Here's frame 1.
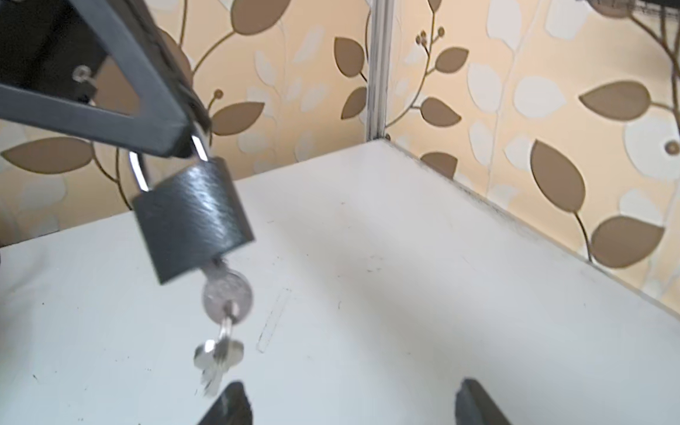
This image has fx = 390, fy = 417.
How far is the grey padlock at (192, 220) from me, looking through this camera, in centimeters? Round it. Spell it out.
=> Twelve centimetres
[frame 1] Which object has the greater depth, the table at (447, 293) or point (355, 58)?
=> Point (355, 58)
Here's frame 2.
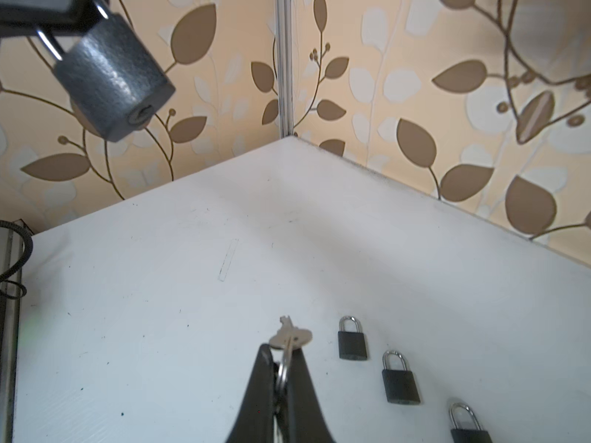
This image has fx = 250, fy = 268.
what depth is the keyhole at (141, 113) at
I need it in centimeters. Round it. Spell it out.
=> Nine centimetres
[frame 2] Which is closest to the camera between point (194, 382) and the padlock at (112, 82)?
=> The padlock at (112, 82)
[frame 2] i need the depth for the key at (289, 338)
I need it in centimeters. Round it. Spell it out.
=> Nine centimetres
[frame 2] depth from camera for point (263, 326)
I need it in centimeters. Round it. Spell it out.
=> Thirty-four centimetres
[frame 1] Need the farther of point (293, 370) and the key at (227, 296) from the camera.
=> Point (293, 370)
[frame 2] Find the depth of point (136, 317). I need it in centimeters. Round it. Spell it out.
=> Thirty-four centimetres
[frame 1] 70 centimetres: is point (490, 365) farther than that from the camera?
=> No
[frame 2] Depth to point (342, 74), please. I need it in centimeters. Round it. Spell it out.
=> Sixty-three centimetres
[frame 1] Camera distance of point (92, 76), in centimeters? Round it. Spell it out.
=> Sixteen centimetres
